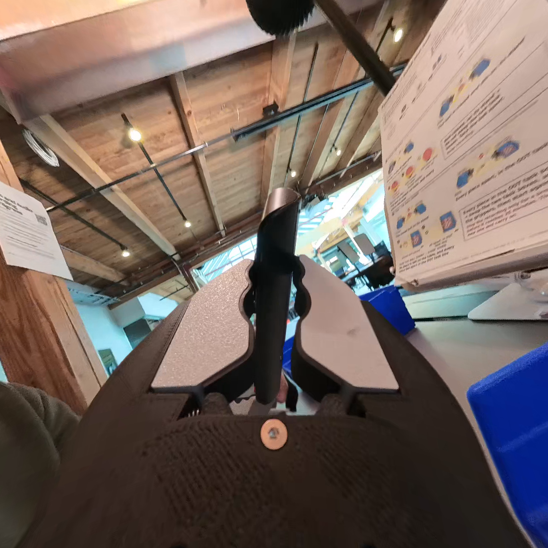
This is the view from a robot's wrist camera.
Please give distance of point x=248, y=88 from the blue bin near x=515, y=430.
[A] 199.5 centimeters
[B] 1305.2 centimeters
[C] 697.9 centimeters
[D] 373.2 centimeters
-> D
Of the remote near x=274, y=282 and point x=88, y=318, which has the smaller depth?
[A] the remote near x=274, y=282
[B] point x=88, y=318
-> A
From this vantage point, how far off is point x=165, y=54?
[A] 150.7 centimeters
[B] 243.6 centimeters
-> A
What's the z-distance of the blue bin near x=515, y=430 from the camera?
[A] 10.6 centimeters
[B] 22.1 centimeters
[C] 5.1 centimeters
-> A
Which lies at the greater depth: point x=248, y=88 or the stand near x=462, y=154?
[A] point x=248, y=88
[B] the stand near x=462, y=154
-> A
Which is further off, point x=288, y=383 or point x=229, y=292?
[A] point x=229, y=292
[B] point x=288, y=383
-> B
